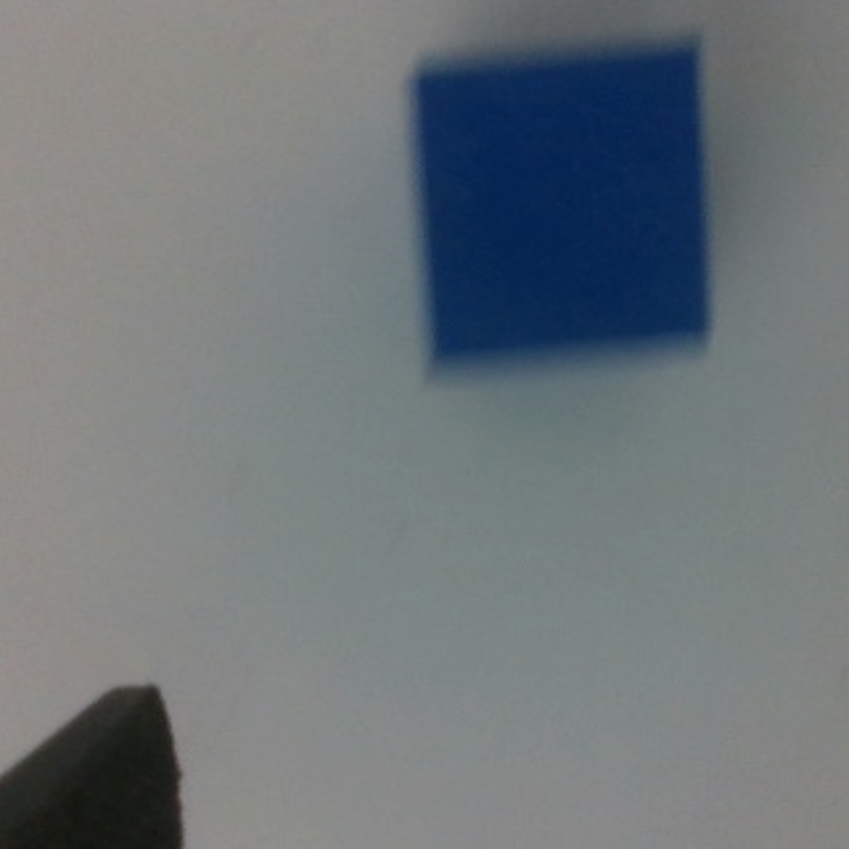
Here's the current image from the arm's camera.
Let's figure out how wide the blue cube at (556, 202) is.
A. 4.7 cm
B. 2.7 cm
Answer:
A.
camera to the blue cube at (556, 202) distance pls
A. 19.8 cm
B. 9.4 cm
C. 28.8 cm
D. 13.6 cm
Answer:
A.
